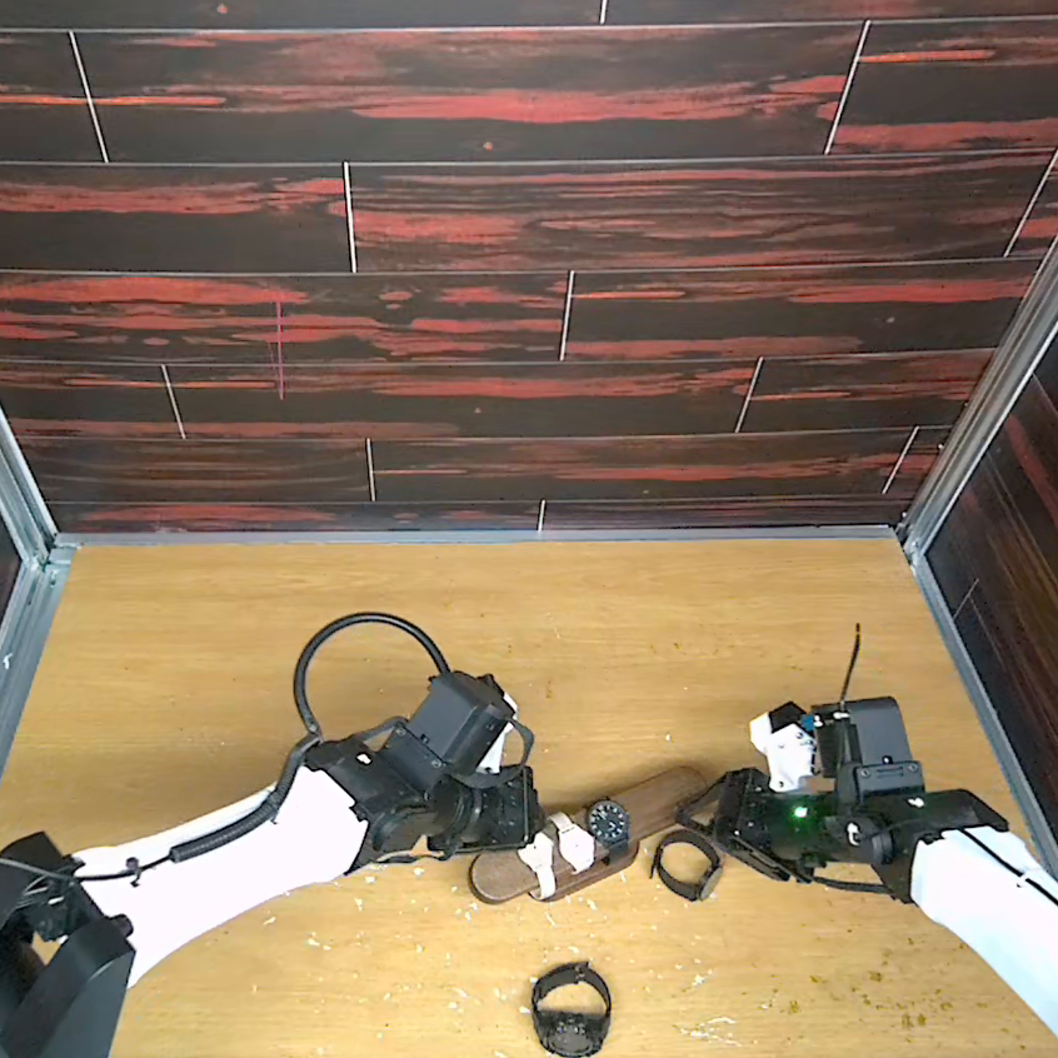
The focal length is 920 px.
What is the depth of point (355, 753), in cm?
63.2
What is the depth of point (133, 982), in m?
0.468
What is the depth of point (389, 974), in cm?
87.2
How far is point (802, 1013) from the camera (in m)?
0.847
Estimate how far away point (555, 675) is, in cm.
108.5
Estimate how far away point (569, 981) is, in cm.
85.4
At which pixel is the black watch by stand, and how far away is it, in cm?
(658, 867), 92.4 cm
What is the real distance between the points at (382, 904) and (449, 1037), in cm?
14.0
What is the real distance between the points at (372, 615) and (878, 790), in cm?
42.8
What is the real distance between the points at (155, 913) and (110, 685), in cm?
66.2
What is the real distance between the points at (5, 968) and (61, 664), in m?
0.682
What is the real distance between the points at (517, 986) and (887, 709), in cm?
41.8
